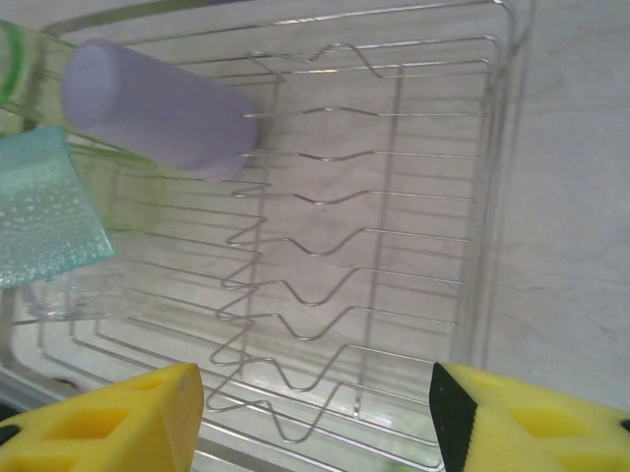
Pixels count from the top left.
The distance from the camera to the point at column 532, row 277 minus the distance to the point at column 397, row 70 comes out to -4.7 cm.
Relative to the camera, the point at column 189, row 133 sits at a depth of 30.9 cm.
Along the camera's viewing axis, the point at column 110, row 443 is 5.9 cm out.
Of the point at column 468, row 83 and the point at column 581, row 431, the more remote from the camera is the point at column 468, row 83.
